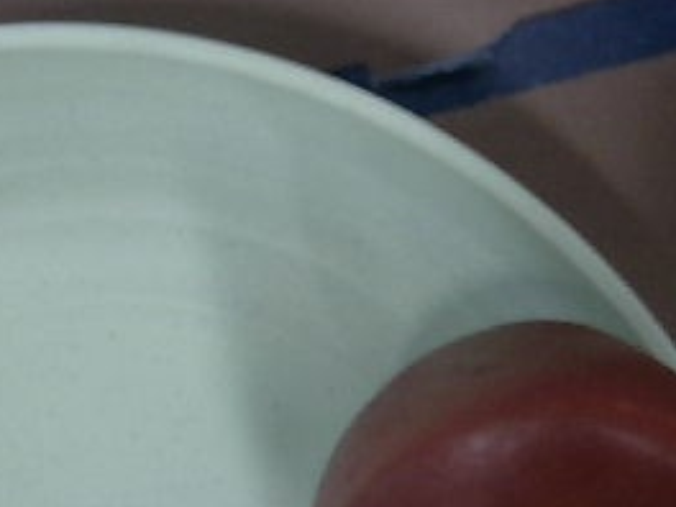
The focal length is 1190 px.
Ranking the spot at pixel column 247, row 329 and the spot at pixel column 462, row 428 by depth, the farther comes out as the spot at pixel column 247, row 329.
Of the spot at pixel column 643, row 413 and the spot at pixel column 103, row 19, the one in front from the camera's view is the spot at pixel column 643, row 413.
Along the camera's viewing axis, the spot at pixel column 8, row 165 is 0.170m out.
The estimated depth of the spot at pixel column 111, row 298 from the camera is 0.181m.
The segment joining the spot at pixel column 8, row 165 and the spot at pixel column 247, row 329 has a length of 0.041m.
